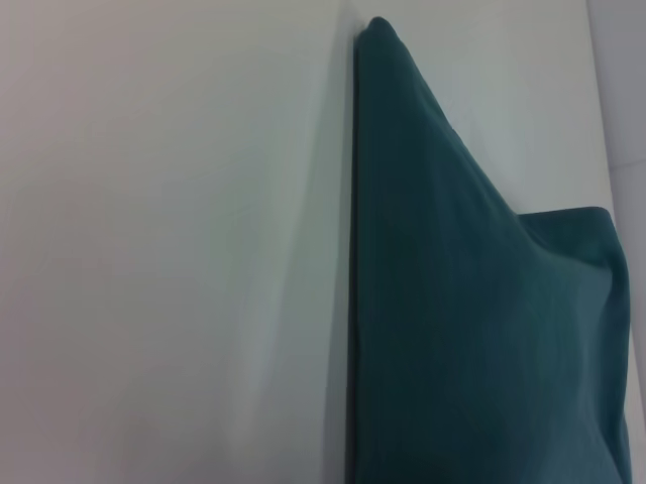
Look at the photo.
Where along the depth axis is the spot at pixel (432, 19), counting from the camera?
0.356 metres
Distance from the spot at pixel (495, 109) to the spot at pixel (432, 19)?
0.101 metres
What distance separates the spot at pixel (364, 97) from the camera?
0.263 metres
